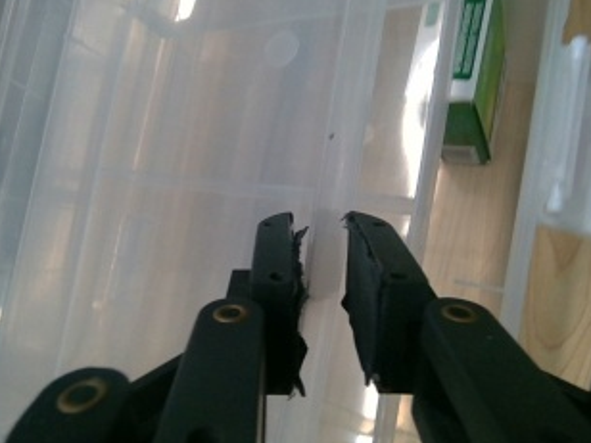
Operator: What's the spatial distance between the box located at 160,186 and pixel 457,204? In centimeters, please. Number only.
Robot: 17.1
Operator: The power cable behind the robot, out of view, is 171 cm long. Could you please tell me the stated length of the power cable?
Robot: 171 cm
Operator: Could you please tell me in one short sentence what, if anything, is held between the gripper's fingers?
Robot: The gripper does not appear to be holding anything.
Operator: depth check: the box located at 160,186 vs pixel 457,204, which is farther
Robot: pixel 457,204
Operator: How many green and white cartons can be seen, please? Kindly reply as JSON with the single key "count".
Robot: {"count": 1}
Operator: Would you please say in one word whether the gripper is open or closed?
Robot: Open
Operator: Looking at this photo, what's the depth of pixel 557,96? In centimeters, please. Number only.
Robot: 14.7
